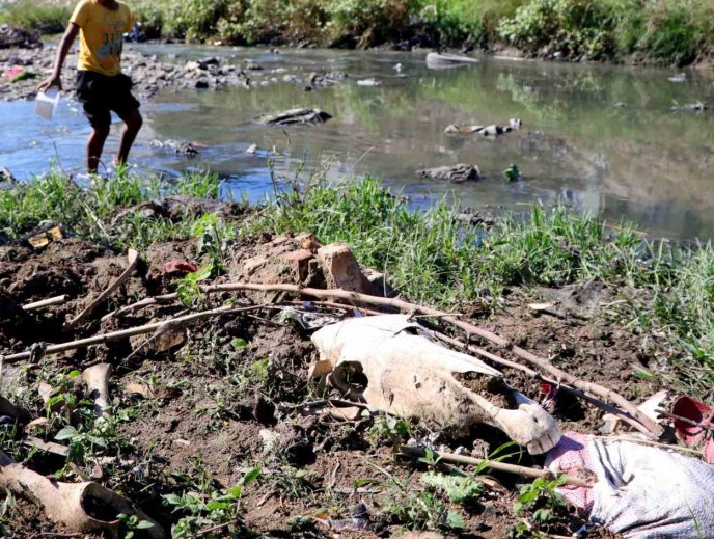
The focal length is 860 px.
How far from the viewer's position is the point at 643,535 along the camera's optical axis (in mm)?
2376

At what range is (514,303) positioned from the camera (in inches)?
163

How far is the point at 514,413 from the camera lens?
2666 millimetres

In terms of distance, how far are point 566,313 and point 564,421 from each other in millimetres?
1052

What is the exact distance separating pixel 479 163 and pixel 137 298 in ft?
15.9

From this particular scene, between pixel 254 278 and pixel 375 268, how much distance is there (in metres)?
0.95

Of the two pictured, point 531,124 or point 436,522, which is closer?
point 436,522

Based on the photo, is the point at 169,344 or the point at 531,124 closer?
the point at 169,344

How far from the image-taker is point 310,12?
19.2 m

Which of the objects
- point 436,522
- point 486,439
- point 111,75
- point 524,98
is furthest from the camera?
point 524,98

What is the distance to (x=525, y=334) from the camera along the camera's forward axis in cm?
372

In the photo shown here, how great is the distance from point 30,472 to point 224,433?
0.65 meters

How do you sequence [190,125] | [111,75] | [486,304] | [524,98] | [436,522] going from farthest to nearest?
1. [524,98]
2. [190,125]
3. [111,75]
4. [486,304]
5. [436,522]

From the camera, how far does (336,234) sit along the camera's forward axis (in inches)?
189

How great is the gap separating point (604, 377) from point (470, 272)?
1.12 metres

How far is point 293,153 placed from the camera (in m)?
8.32

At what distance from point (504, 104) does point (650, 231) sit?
5.78m

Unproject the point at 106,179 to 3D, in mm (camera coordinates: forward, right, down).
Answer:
(5898, -1744, -628)

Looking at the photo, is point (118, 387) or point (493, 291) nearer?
point (118, 387)

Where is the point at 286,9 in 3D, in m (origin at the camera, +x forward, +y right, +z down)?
(19.33, -1.60, -5.92)

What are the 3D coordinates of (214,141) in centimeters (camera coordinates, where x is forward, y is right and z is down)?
(888, -149, -133)

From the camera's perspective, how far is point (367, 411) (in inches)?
115

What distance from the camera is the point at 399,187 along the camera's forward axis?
6.88 meters
